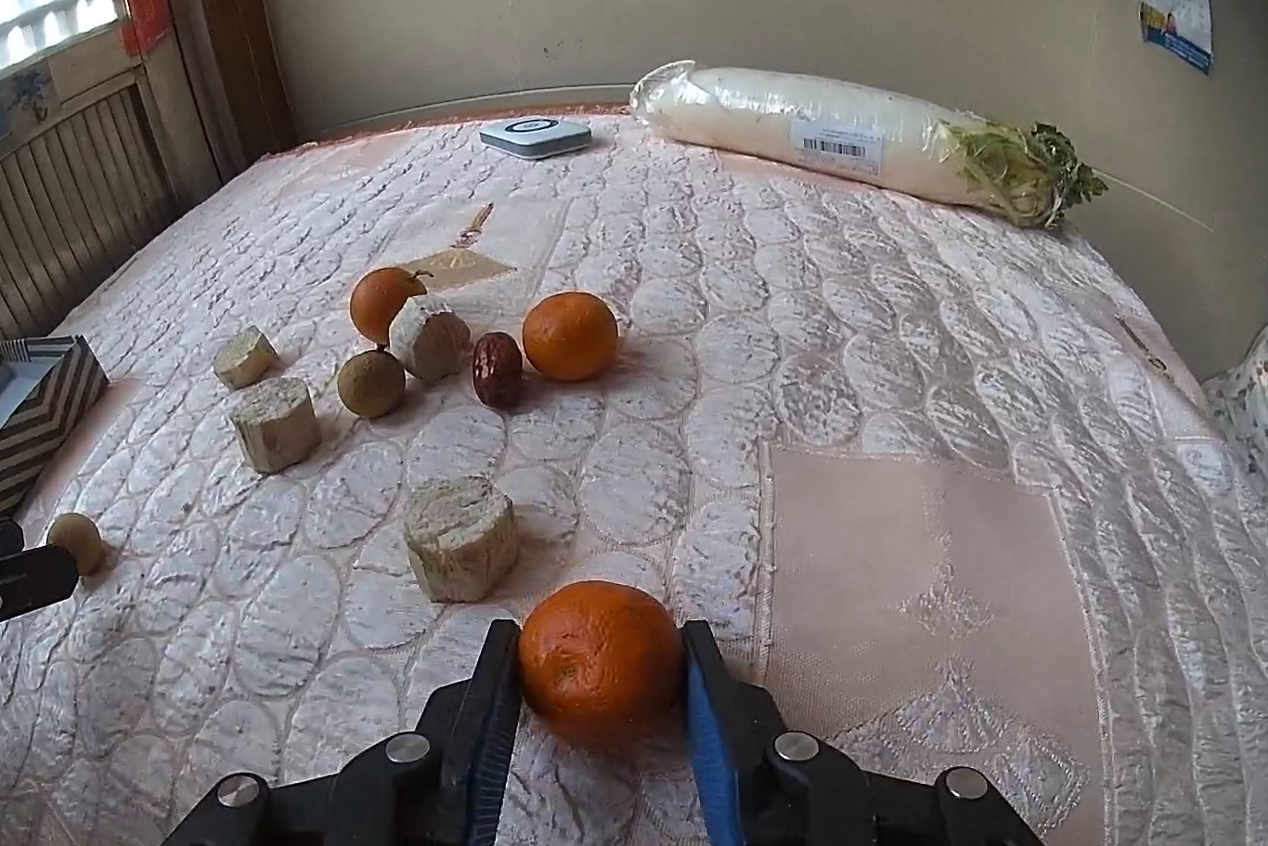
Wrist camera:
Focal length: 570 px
Is it wrong to say that the wrapped white radish at x=817, y=128 sits right of the longan at x=371, y=383 from the camera's point of view?
Options: yes | no
no
If the true camera distance of the orange at x=601, y=662 were mistakenly recorded as the distance of the longan at x=371, y=383, would the recorded value for the longan at x=371, y=383 be too high or too low?
Options: too low | too high
too low
At a constant speed, which of the orange at x=601, y=662 or the longan at x=371, y=383 would the camera reach later if heading straight for it?
Options: the orange | the longan
the longan
